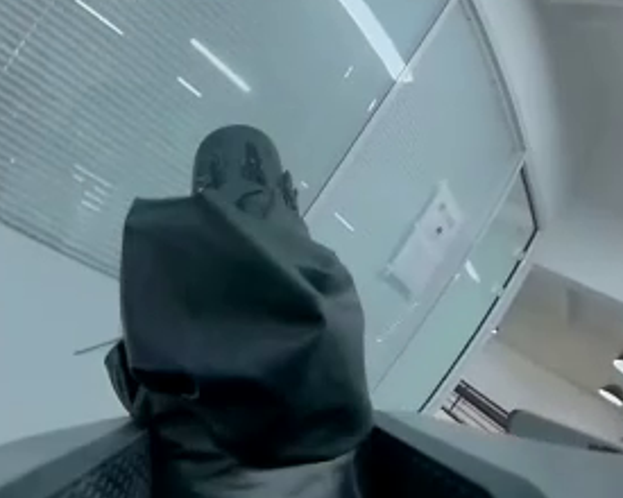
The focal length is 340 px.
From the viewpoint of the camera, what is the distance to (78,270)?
2.368ft

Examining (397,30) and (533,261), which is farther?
(533,261)

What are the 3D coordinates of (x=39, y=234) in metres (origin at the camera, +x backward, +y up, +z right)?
(-0.687, 0.039, -0.668)

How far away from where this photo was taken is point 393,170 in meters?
1.321

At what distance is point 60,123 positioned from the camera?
639 mm

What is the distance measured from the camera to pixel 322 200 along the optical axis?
1.166 metres

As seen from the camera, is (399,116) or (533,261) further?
(533,261)

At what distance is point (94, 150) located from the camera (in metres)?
0.706

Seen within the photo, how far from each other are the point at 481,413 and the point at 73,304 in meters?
3.576

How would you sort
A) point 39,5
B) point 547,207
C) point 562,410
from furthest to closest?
point 562,410 → point 547,207 → point 39,5

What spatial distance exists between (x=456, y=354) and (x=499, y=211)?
1.127 meters

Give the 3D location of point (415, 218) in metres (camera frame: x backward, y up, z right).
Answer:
(-1.515, 0.136, 0.465)

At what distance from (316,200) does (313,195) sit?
0.71 inches

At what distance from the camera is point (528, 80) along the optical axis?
69.00 inches

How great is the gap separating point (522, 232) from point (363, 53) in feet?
6.979

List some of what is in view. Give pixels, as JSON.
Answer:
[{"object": "folded black fabric umbrella", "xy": [239, 331]}]

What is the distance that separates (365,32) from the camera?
103.6 cm

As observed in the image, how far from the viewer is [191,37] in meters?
0.746
